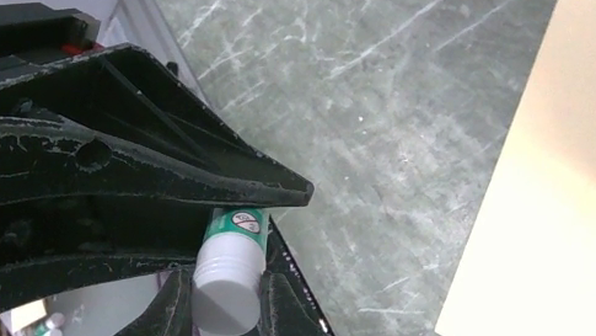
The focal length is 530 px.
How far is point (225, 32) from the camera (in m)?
0.515
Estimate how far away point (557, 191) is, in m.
0.291
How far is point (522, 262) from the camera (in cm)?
30.4
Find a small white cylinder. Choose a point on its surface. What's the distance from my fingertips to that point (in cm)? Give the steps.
Where the fingertips would meet: pixel (235, 282), depth ≈ 14.9 cm
Small white cylinder: pixel (230, 260), depth ≈ 14.1 cm
Forward = object depth - fingertip depth = 14.1 - 14.9 = -0.8 cm
Right of the fingertips ≈ -0.1 cm
Down from the fingertips ≈ -0.7 cm
Distance = sqrt(forward^2 + right^2 + down^2) = sqrt((-0.8)^2 + (-0.1)^2 + (-0.7)^2) = 1.1 cm
